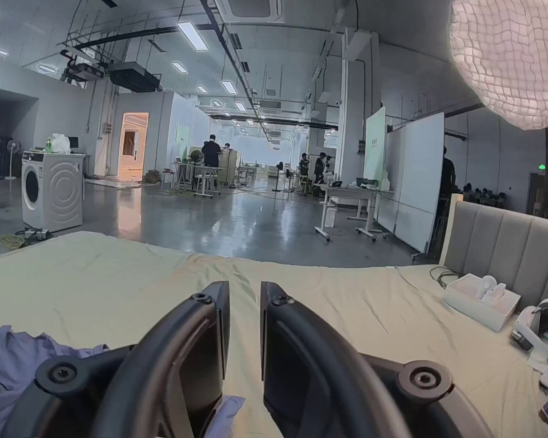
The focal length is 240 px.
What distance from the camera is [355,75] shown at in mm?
5339

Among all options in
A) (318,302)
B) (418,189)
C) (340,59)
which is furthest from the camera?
(340,59)

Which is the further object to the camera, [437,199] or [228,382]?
[437,199]

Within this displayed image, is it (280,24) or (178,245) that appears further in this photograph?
(280,24)

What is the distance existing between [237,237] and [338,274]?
2.12 meters

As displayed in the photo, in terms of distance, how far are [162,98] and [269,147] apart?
3762mm

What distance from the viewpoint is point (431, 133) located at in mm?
2475

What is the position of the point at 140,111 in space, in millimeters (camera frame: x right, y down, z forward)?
(-4243, -3321, 6107)

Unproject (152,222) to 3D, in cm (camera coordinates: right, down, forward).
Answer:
(-169.8, 9.4, 302.8)

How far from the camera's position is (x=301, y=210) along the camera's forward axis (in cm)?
504.3

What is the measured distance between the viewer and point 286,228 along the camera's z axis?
3644 millimetres

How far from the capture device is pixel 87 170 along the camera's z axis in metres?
5.56

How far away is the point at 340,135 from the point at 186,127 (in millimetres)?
4857

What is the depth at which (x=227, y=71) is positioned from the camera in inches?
251.18

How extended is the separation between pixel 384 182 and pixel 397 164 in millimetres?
392

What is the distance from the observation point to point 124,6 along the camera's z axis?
10.188 ft

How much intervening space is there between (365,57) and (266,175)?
4.54 meters

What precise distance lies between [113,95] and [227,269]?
799.5 centimetres

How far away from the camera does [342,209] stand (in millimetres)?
5479

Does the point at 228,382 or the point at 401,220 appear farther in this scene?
the point at 401,220

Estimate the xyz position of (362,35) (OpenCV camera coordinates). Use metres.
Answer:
(1.734, -3.252, 3.228)

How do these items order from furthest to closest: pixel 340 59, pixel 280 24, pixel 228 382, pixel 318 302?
pixel 340 59, pixel 280 24, pixel 318 302, pixel 228 382

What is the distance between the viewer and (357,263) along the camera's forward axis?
2431 mm
